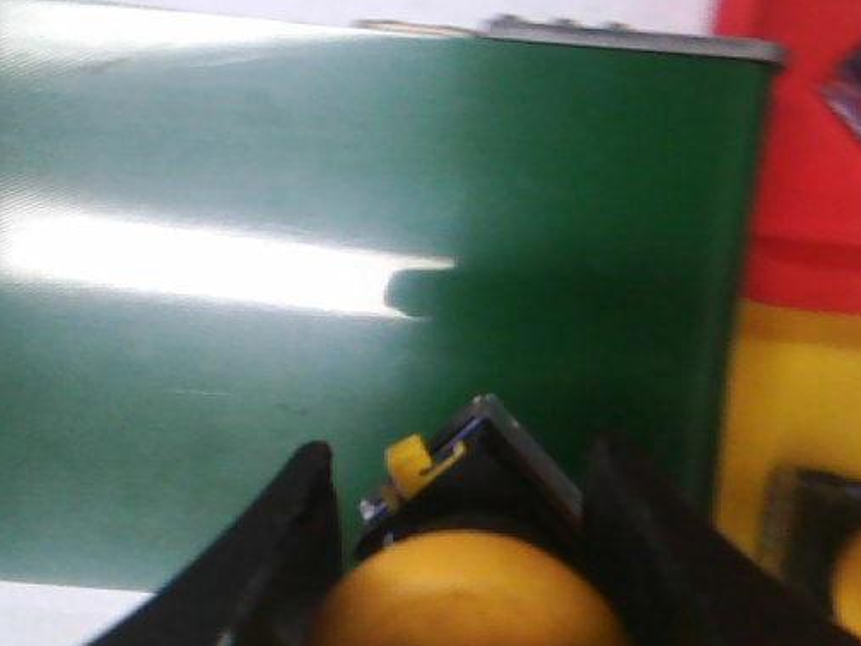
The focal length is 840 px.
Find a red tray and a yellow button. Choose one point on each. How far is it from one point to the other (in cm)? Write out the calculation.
Red tray: pixel (808, 180), depth ≈ 28.0 cm
Yellow button: pixel (467, 621), depth ≈ 8.3 cm
Gap across the image ≈ 13.3 cm
Depth gap = 28.0 - 8.3 = 19.7 cm
Straight-line distance = √(gap across the image² + depth gap²) = √(13.3² + 19.7²) = 23.8 cm
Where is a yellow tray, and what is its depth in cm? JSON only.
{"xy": [824, 399], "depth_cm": 27.9}
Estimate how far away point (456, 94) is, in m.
0.214
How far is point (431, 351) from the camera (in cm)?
21.5
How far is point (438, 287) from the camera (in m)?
0.215
